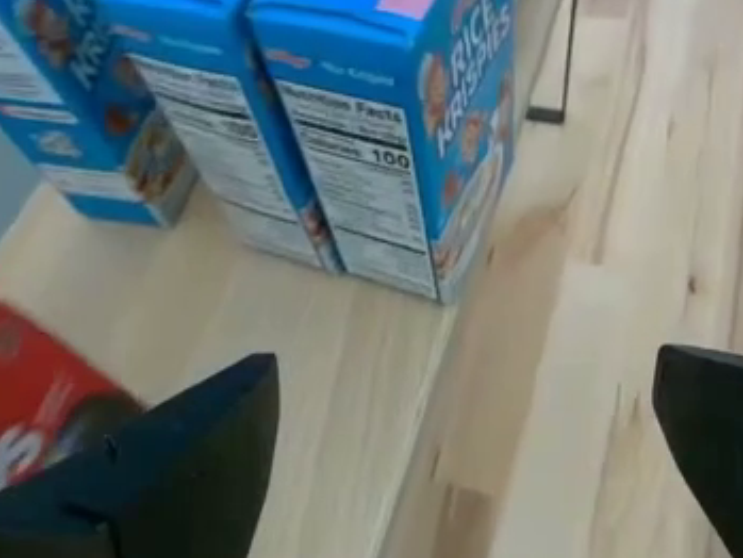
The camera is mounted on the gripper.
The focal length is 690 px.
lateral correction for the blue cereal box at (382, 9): left
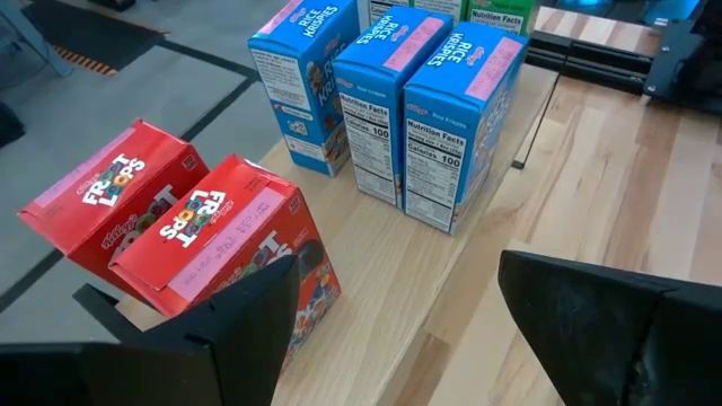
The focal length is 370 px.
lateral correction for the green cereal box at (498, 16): right
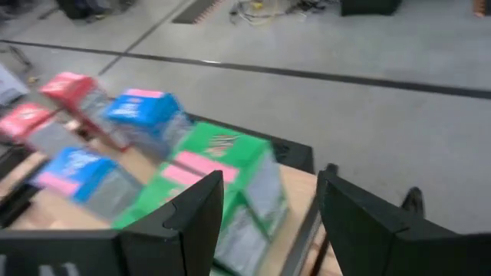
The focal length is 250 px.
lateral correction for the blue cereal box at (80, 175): left
